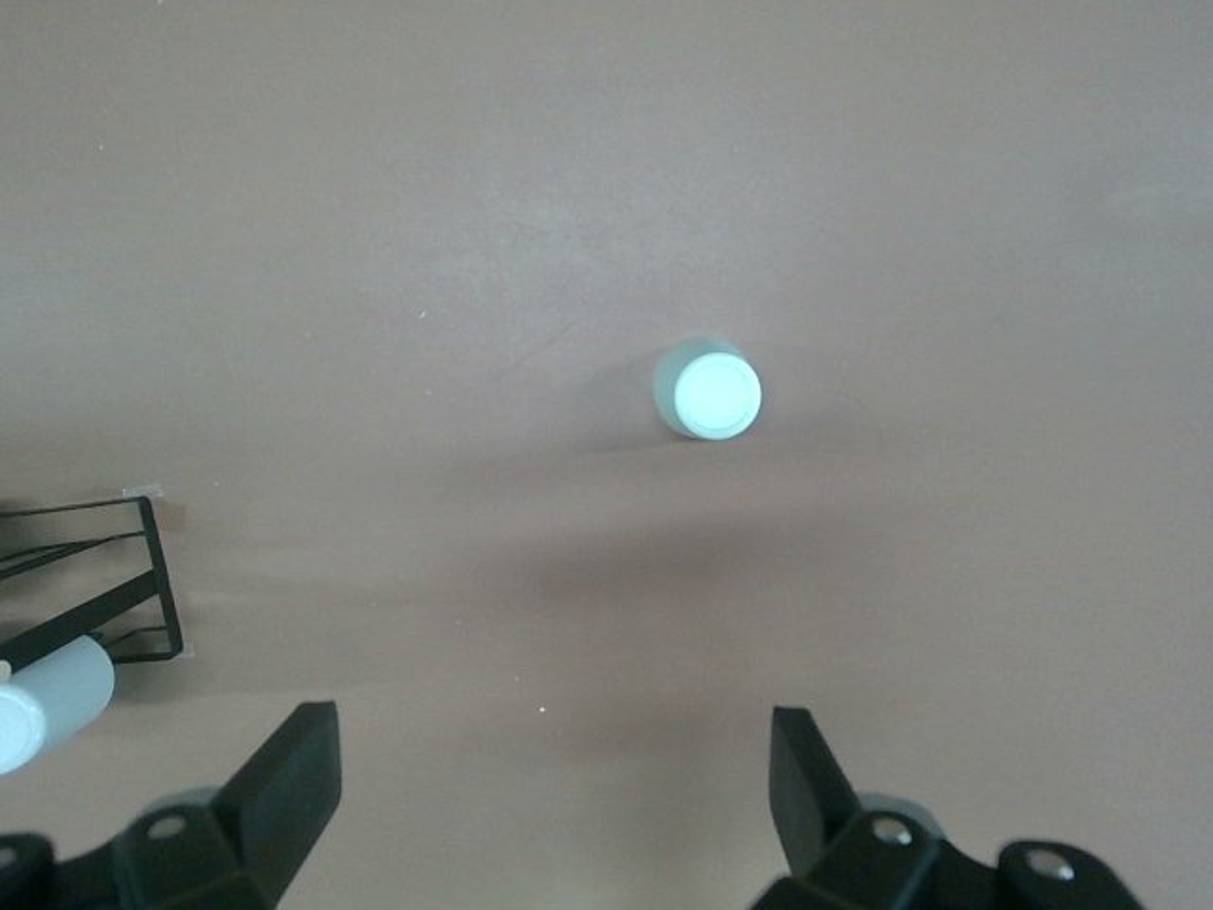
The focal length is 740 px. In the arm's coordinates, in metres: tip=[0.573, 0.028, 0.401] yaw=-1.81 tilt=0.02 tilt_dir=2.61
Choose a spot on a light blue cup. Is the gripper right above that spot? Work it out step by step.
Light blue cup: at (706, 387)
Where the gripper would land: (595, 463)
Error right in the picture ≈ 0.072 m
Error up in the picture ≈ 0.062 m
Picture right, in the arm's axes = (cos(yaw), sin(yaw)) = (cos(-1.81), sin(-1.81)) = (-0.237, -0.972)
Picture up, in the arm's axes = (-sin(yaw), cos(yaw)) = (0.972, -0.237)
Move = error right · picture right + error up · picture up = 0.072 · (-0.237, -0.972) + 0.062 · (0.972, -0.237) = (0.043, -0.085) m
Goal = tip + move = (0.573, 0.028) + (0.043, -0.085) = (0.616, -0.057) m
Distance to move = √(0.043² + (-0.085)²) = 0.095 m
Lined up (within 0.02 m)? 0.095 ≥ 0.02, so no
